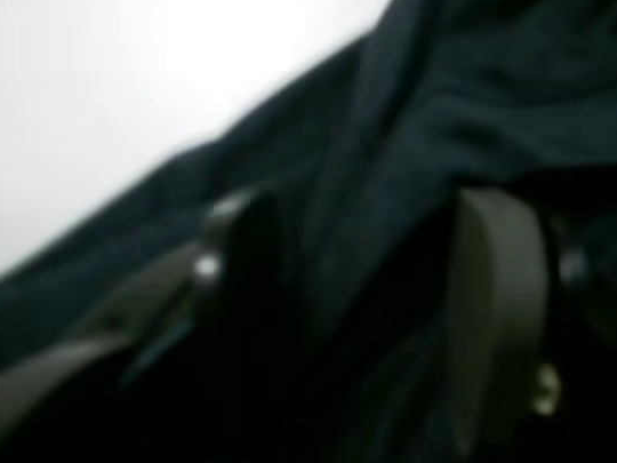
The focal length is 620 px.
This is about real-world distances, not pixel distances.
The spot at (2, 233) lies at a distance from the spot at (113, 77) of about 0.046 meters.
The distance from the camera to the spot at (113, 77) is 0.157 meters.
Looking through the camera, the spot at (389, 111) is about 0.132 meters away.
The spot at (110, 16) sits 0.160 meters from the camera.
